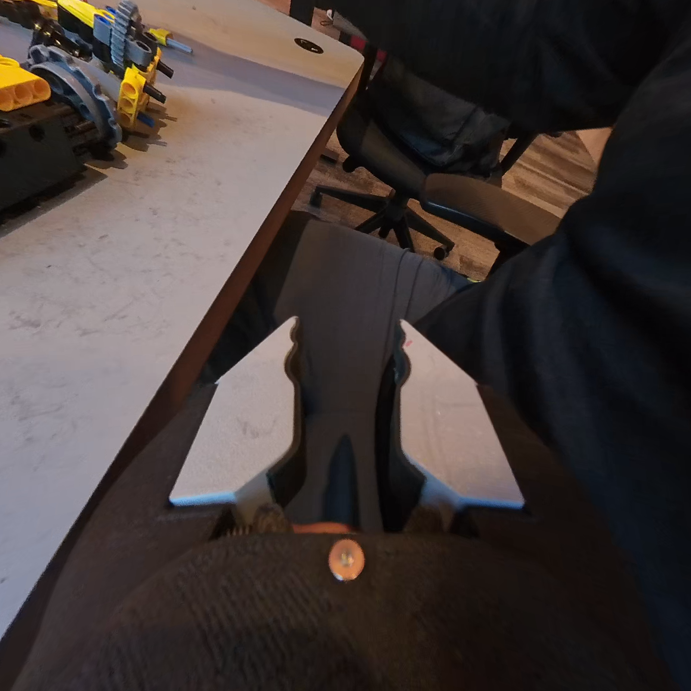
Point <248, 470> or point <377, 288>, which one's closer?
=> point <248, 470>
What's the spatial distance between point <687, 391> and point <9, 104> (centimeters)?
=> 28.1
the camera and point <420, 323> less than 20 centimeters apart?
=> No.
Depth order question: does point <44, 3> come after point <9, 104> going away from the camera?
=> Yes.
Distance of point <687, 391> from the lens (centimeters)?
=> 11.3
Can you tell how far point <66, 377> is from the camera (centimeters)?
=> 10.4
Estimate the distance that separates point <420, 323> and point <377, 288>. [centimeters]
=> 5.7
